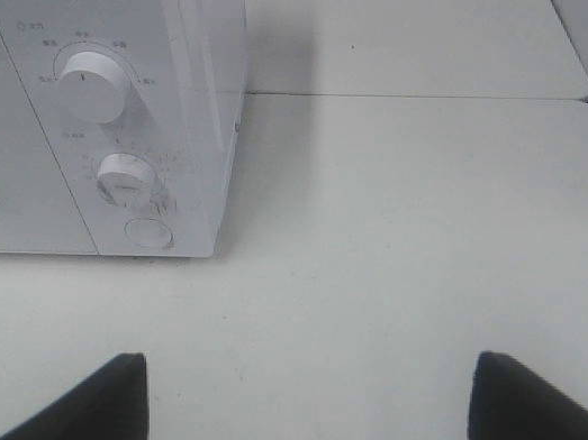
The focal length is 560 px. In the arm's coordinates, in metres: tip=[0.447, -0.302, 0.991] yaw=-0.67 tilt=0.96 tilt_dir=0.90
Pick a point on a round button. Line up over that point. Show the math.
Round button: at (92, 84)
Going straight down, the gripper lands: below the image
Gap right in the image ~ -0.117 m
Gap up in the image ~ 0.209 m
Image right, in the arm's axes = (cos(yaw), sin(yaw)) = (cos(-0.67), sin(-0.67)) = (0.784, -0.621)
Image up, in the arm's axes = (-sin(yaw), cos(yaw)) = (0.621, 0.784)
Move = gap right * image right + gap up * image up = -0.117 * (0.784, -0.621) + 0.209 * (0.621, 0.784) = (0.038, 0.237) m
Goal = tip + move = (0.447, -0.302) + (0.038, 0.237) = (0.485, -0.065) m
Distance to move = sqrt(0.038**2 + 0.237**2) = 0.240 m
Lined up to begin with (within 0.02 m)? 0.240 >= 0.02, so no
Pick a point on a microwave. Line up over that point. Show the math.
Microwave: at (98, 107)
Going straight down, the gripper lands: below the image
Gap right in the image ~ -0.118 m
Gap up in the image ~ 0.207 m
Image right, in the arm's axes = (cos(yaw), sin(yaw)) = (cos(-0.67), sin(-0.67)) = (0.784, -0.621)
Image up, in the arm's axes = (-sin(yaw), cos(yaw)) = (0.621, 0.784)
Move = gap right * image right + gap up * image up = -0.118 * (0.784, -0.621) + 0.207 * (0.621, 0.784) = (0.036, 0.236) m
Goal = tip + move = (0.447, -0.302) + (0.036, 0.236) = (0.483, -0.066) m
Distance to move = sqrt(0.036**2 + 0.236**2) = 0.239 m
Lined up to begin with (within 0.02 m)? 0.239 >= 0.02, so no
